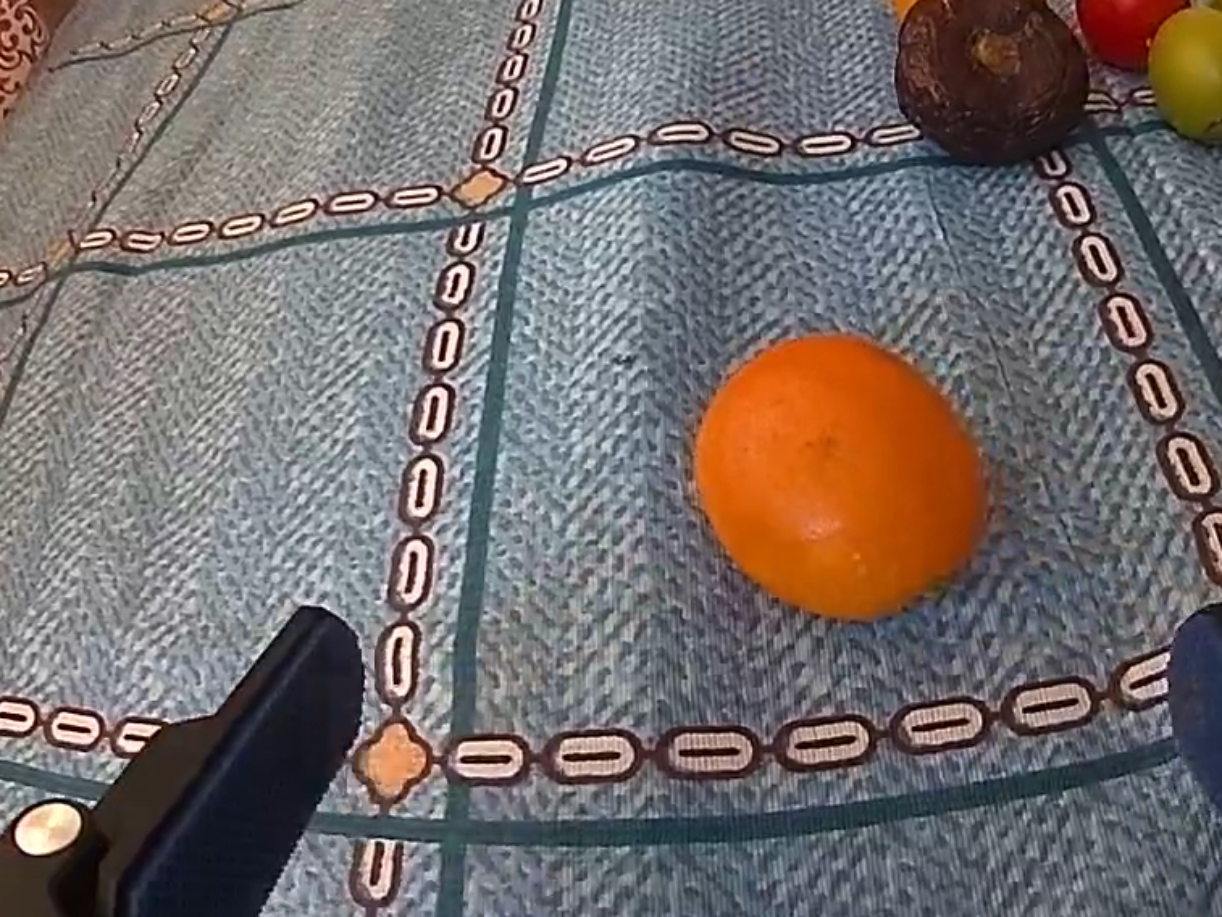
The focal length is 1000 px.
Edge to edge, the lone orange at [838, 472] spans 0.037 m.
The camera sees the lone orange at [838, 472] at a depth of 0.127 m.
